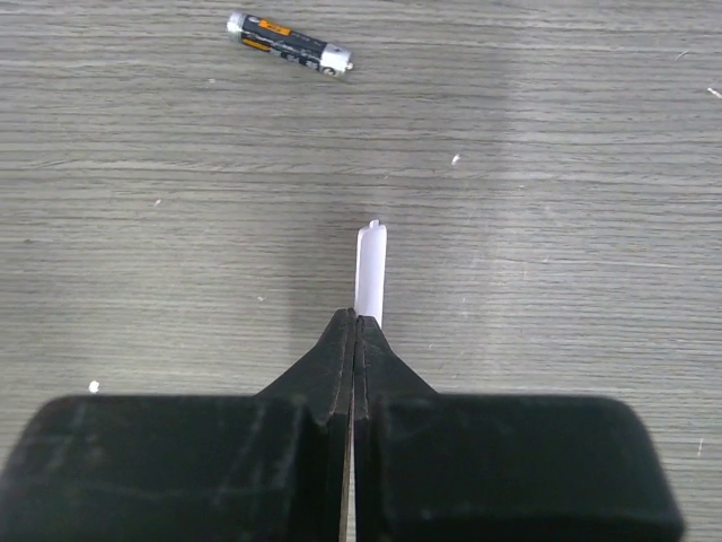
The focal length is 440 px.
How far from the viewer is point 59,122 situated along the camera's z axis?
0.161 m

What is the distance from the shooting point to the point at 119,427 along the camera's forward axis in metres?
0.033

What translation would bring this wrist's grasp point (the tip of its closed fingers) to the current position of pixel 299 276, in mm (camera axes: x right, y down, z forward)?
(-22, -16, 22)

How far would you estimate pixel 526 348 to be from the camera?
17.7 cm

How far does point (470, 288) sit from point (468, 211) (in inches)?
1.17

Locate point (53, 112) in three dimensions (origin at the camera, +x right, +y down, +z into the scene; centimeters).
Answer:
(-11.3, -5.8, 16.0)

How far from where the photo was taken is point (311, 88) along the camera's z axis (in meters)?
0.158

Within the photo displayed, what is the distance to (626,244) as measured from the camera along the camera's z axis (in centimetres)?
16.8

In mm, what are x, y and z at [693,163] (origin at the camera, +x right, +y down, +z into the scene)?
(122, -40, 161)

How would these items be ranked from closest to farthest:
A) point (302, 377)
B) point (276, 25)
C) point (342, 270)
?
point (302, 377) < point (276, 25) < point (342, 270)

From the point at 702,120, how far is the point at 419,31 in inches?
4.23

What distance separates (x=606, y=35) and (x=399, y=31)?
72 millimetres

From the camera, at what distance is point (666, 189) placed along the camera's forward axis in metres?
0.164

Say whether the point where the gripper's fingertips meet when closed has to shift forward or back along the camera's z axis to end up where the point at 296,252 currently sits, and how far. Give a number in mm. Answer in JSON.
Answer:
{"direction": "forward", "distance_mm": 21}

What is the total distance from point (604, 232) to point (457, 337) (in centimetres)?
6.9

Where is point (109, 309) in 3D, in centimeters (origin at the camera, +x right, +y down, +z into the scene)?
(-10.1, 1.6, 17.6)

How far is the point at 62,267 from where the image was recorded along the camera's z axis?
0.565 ft

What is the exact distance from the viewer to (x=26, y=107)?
160 millimetres

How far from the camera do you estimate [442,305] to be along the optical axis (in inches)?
6.83

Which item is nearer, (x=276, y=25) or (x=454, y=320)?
(x=276, y=25)

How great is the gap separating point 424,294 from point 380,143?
0.194 feet

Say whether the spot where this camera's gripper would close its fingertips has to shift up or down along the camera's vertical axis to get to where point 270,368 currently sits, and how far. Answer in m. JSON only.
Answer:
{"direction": "down", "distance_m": 0.022}

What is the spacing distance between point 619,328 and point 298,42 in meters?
0.161

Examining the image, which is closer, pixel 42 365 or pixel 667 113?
pixel 667 113

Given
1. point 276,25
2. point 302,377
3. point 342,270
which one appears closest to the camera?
point 302,377

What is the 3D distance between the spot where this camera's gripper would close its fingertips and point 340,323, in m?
0.020
